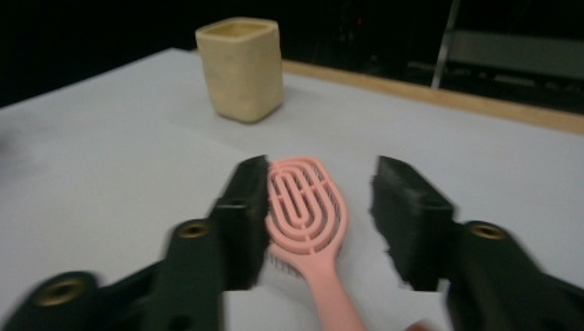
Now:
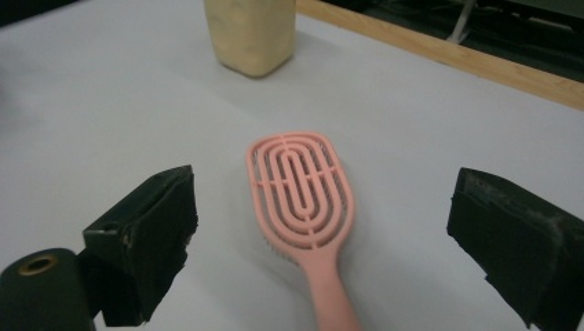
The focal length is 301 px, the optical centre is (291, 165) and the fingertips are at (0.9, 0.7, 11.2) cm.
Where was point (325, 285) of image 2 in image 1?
[325, 285]
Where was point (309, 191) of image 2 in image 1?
[303, 202]
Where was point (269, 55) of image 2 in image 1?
[260, 102]
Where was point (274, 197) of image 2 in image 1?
[271, 211]
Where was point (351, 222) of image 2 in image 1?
[346, 229]
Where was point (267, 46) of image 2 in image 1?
[258, 93]
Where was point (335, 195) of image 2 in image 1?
[328, 204]
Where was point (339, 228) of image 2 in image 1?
[334, 233]
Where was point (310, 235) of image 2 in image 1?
[307, 241]
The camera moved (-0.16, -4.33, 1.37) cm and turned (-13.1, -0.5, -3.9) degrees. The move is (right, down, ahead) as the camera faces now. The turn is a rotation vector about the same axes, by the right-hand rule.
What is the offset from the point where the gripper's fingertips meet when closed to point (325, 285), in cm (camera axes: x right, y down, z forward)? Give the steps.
Match in image 1: (325, 285)
Lens distortion: small
Corrected for the turn = (325, 285) rotated by (13.1, 0.5, 3.9) degrees = (320, 213)
Shift in y = 213 - 285 = -72 px
Pixels from centre = 213 - 165 = 48 px
Depth = (focal length × move down - pixels from centre × move ahead) / shift = (301 × (-4.33) - 48 × 1.37) / (-72) = (-1303.33 - 65.76) / (-72) = -1369.09 / (-72) = 19.0 cm
Right of the camera = (x - centre x) × depth / focal length = (325 - 291) × 19.0 / 301 = 2.1 cm
Down from the camera = (y - centre y) × depth / focal length = (285 - 165) × 19.0 / 301 = 7.6 cm
Offset = (right, down, depth) - fingertips = (2.1, 7.6, 19.0) - (0.9, 0.7, 11.2) = (1.2, 6.9, 7.8) cm
Between the fingers? no
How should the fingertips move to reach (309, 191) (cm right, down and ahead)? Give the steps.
Match in image 1: (303, 202)
Lens distortion: small
Corrected for the turn = (303, 202) rotated by (13.1, 0.5, 3.9) degrees = (305, 134)
Shift in y = 134 - 191 = -57 px
Pixels from centre = 134 - 165 = -31 px
Depth = (focal length × move down - pixels from centre × move ahead) / shift = (301 × (-4.33) - (-31) × 1.37) / (-57) = (-1303.33 - (-42.47)) / (-57) = -1260.86 / (-57) = 22.1 cm
Right of the camera = (x - centre x) × depth / focal length = (309 - 291) × 22.1 / 301 = 1.3 cm
Down from the camera = (y - centre y) × depth / focal length = (191 - 165) × 22.1 / 301 = 1.9 cm
Offset = (right, down, depth) - fingertips = (1.3, 1.9, 22.1) - (0.9, 0.7, 11.2) = (0.4, 1.2, 10.9) cm
Between the fingers? no
